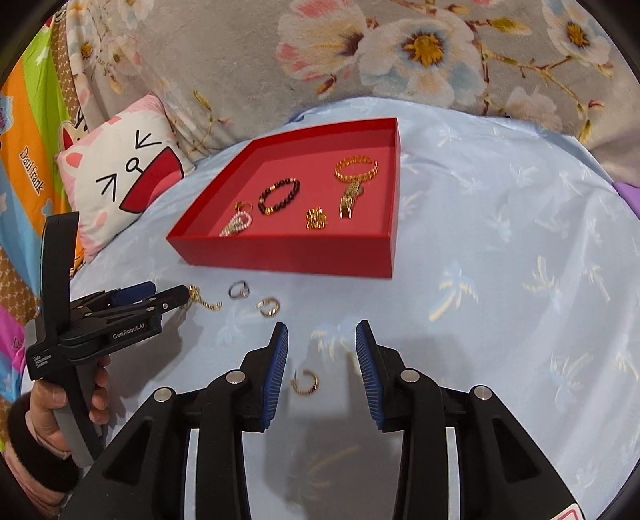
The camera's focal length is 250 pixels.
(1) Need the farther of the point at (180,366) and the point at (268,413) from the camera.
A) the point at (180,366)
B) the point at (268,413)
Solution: A) the point at (180,366)
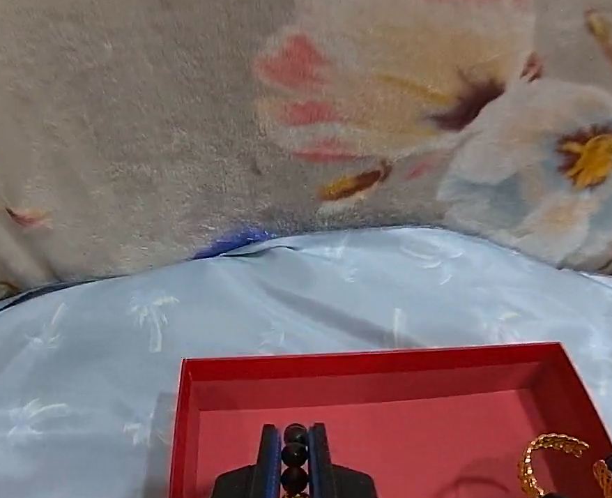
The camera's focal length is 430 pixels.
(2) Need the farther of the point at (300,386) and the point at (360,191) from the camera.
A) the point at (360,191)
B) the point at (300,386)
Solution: A) the point at (360,191)
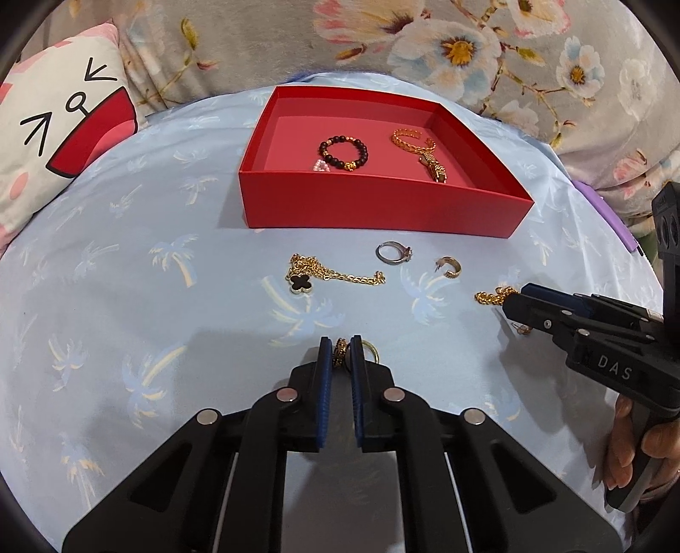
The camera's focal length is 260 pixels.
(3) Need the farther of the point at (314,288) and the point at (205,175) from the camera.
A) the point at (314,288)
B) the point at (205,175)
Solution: B) the point at (205,175)
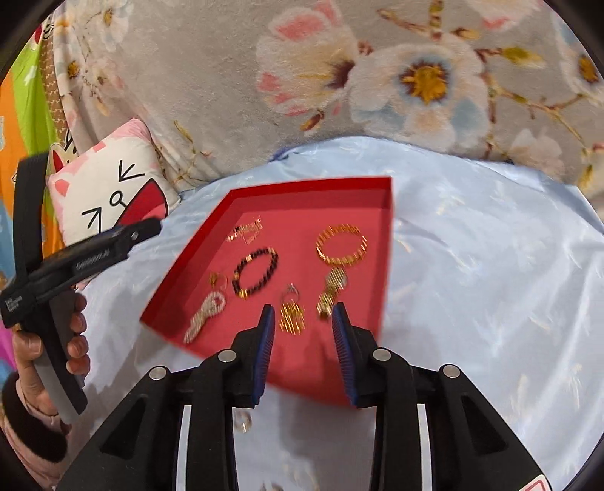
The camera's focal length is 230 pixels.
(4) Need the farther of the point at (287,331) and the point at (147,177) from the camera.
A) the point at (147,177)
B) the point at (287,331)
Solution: A) the point at (147,177)
